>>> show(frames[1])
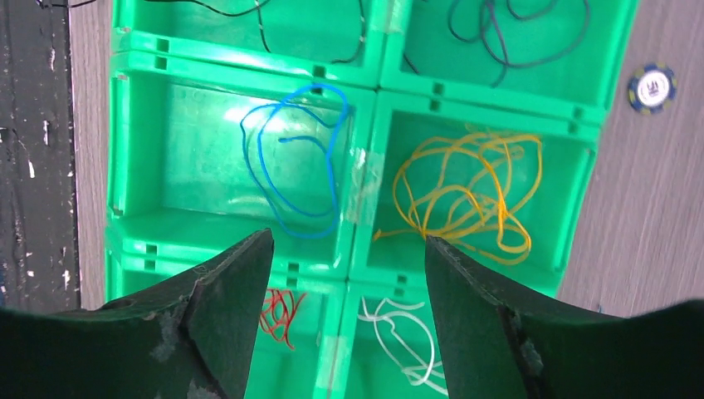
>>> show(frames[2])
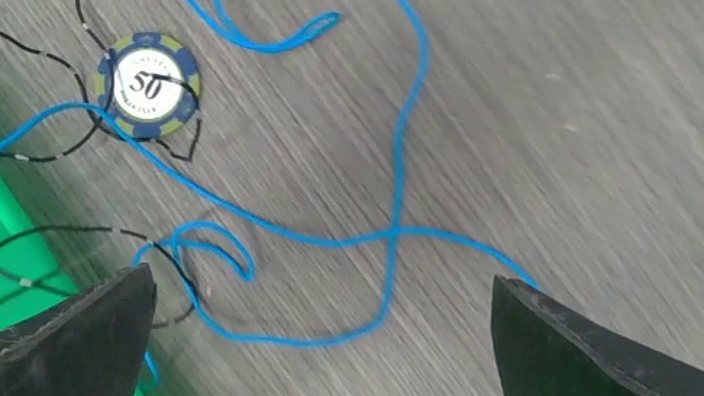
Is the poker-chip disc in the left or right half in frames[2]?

left

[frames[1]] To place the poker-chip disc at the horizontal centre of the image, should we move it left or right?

left

